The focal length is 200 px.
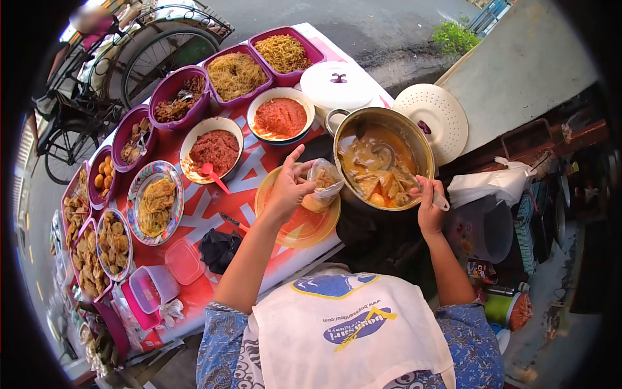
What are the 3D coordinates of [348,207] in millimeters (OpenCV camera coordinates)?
(76, 14, 495)

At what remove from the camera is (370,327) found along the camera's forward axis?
0.609ft

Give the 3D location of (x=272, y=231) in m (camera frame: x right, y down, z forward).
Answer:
(-0.075, 0.048, 0.314)

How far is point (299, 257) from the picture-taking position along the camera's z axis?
49.1 centimetres

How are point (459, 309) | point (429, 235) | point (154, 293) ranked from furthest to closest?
point (154, 293) → point (429, 235) → point (459, 309)

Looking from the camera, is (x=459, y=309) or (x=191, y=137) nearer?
(x=459, y=309)

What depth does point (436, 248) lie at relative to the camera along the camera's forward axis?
33.6 centimetres

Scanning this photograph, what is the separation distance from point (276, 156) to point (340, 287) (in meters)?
0.389

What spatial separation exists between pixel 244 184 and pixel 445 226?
0.891 meters

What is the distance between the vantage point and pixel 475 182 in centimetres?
33.9

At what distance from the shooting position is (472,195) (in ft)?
1.135

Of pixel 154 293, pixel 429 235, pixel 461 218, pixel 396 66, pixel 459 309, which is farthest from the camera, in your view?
pixel 396 66

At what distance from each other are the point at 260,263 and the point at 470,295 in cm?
39.5

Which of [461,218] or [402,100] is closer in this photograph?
[402,100]

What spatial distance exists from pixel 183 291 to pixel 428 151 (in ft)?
2.558

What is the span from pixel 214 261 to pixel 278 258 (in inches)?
6.72

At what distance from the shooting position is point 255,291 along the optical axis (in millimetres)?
308

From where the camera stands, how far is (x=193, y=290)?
447mm

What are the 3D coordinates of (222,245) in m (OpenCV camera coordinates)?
(-0.239, 0.110, 0.451)

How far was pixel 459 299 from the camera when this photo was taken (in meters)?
0.272

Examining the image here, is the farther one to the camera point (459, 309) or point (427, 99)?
point (427, 99)

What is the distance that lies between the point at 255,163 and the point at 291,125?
0.141 metres

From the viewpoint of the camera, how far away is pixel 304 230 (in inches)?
20.02
